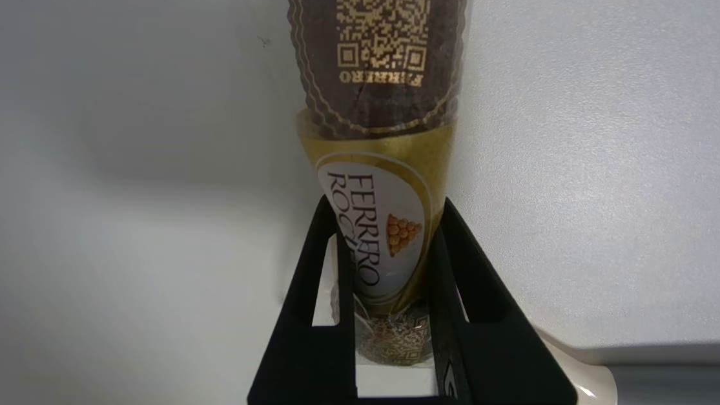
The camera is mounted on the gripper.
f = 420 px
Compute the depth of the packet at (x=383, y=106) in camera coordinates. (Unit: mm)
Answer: Approx. 76 mm.
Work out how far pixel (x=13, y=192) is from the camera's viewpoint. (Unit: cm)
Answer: Approx. 14.4 cm.
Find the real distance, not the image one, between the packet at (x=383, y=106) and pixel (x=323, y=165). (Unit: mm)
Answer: Approx. 17 mm.
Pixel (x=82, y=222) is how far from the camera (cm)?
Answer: Approx. 14.8 cm.
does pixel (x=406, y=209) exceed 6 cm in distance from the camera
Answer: Yep.
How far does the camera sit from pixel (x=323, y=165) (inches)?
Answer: Approx. 3.3 in.
